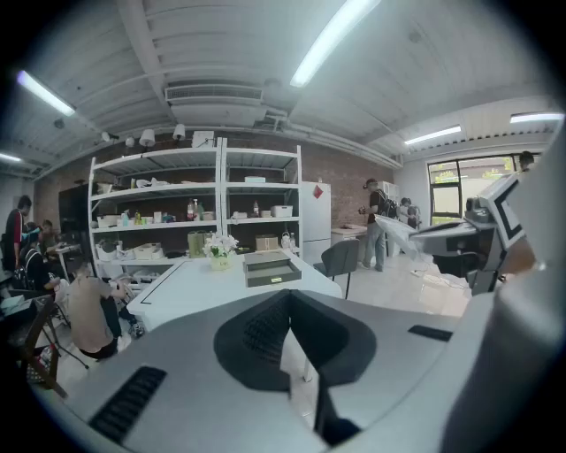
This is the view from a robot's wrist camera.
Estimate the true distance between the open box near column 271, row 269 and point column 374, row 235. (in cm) 220.2 centimetres.
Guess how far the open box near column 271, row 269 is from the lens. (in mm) 674 millimetres.
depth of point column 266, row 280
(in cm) 52.2 centimetres.
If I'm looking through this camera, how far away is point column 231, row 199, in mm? 2015 millimetres.
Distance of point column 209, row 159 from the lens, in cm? 157.6 centimetres.
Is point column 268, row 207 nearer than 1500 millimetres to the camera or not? No.
